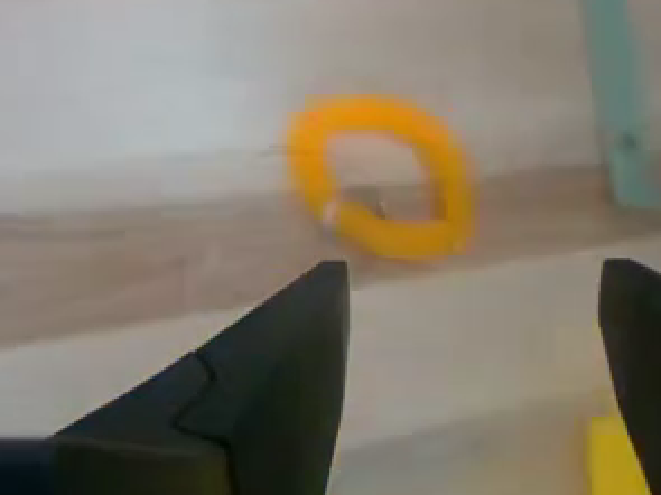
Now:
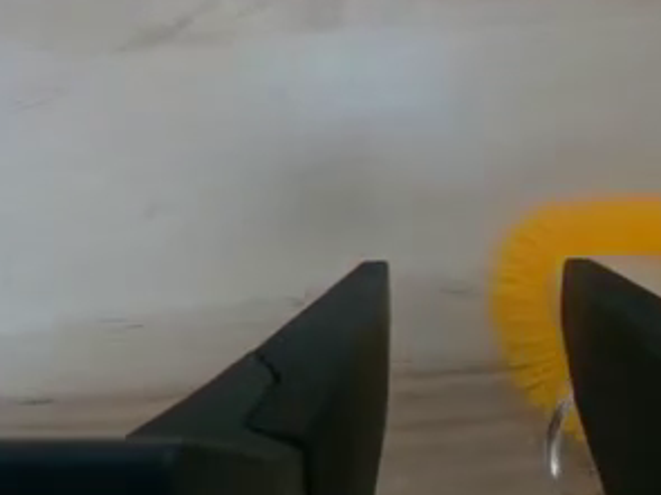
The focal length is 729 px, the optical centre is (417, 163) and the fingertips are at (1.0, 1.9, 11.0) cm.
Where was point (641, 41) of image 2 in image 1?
[375, 9]
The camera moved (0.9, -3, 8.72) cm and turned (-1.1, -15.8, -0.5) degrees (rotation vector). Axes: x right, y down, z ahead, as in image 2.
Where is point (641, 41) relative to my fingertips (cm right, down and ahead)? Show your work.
Same point in image 1: (375, 9)
Lens distortion: small
With the camera's turn undone = (375, 9) rotated by (1.1, 15.8, 0.5) degrees = (580, -9)
Parallax in x = 580 - 641 = -61 px
Pixels from centre = 580 - 417 = 163 px
Depth = (focal length * move right - pixels from centre * move ahead) / parallax = (729 * 0.9 - 163 * 8.72) / (-61) = (656.1 - 1421.36) / (-61) = -765.26 / (-61) = 12.5 cm
Right of the camera = (x - centre x) * depth / focal length = (641 - 417) * 12.5 / 729 = 3.8 cm
Down from the camera = (y - centre y) * depth / focal length = (41 - 163) * 12.5 / 729 = -2.1 cm
Offset = (right, down, depth) - fingertips = (3.8, -2.1, 12.5) - (1.0, 1.9, 11.0) = (2.8, -4.0, 1.5) cm
Between the fingers? no
